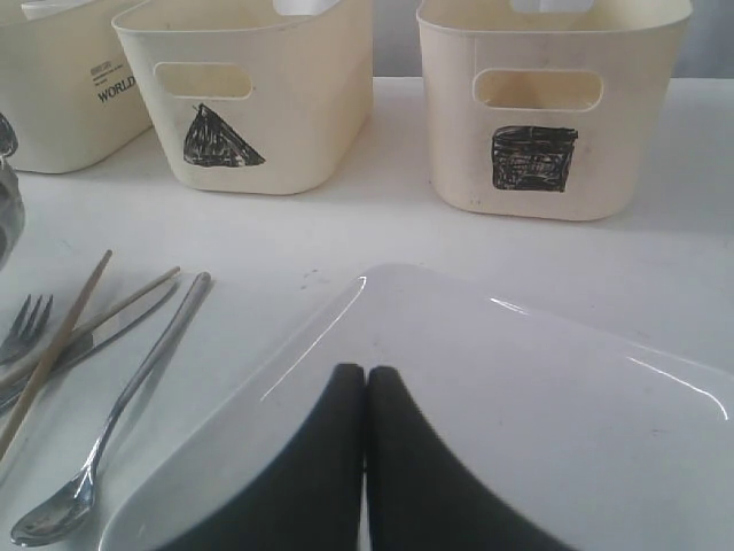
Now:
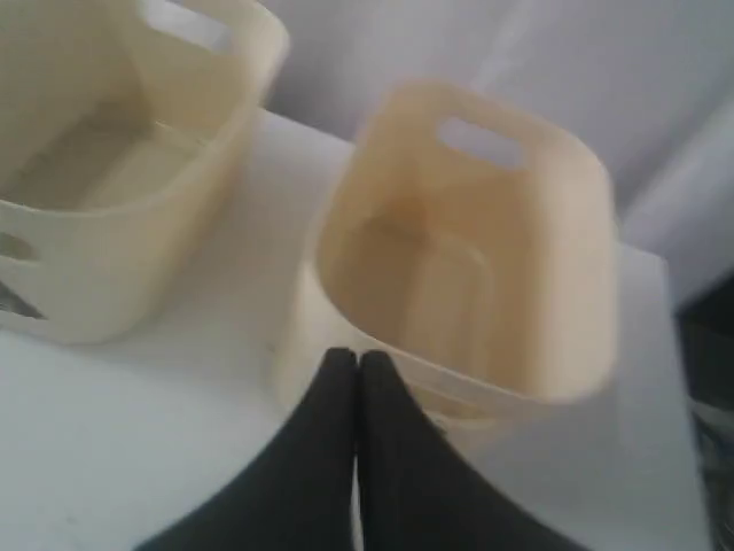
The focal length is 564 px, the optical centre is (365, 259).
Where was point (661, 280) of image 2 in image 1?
out of view
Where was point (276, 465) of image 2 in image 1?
on the gripper
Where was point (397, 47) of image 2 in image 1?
out of view
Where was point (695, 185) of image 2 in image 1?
out of view
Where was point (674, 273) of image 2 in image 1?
out of view
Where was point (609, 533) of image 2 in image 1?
out of view
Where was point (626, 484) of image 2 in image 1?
out of view
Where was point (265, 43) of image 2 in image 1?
out of view
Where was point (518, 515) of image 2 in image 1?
on the gripper
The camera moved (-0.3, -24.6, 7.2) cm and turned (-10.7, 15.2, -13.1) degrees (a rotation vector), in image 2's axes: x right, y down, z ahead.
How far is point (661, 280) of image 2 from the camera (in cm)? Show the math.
Same point in image 1: out of view, so can't triangulate
Depth by eye: about 61.3 cm
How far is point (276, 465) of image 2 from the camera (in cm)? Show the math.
Same point in image 1: it moves with the camera, so can't triangulate
Depth by eye: about 8.0 cm
